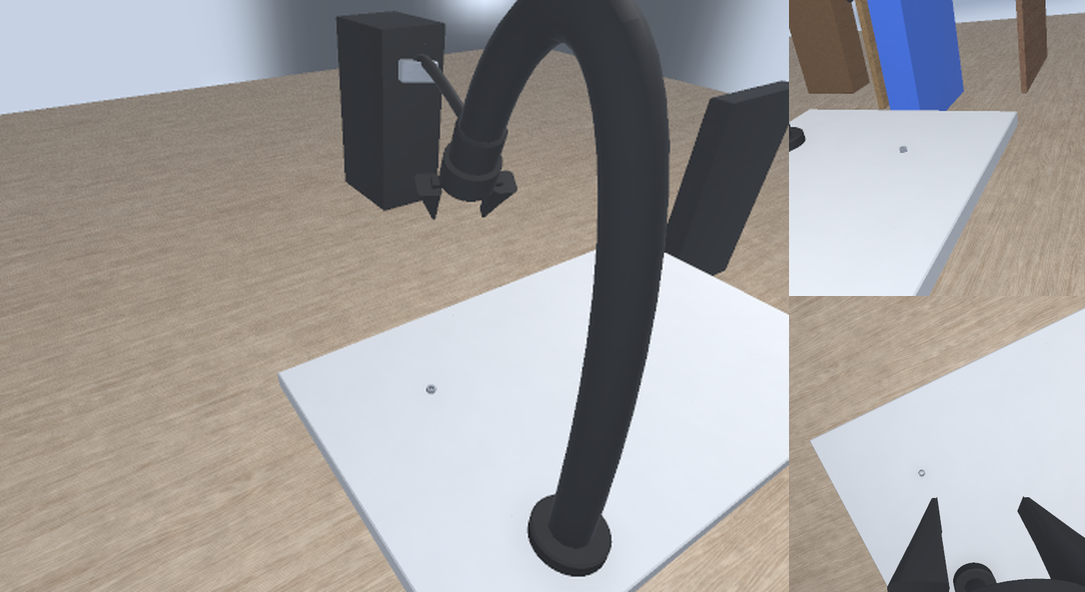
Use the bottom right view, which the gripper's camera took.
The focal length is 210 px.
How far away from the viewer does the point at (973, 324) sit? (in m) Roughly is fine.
0.99 meters from the camera.
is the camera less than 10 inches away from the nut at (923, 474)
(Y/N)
N
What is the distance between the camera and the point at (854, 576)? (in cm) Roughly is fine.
Roughly 114 centimeters.
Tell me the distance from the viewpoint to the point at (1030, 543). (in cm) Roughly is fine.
The point at (1030, 543) sits about 48 centimeters away.
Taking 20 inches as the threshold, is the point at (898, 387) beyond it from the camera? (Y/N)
Y
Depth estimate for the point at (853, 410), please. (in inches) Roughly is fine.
Close to 39 inches.
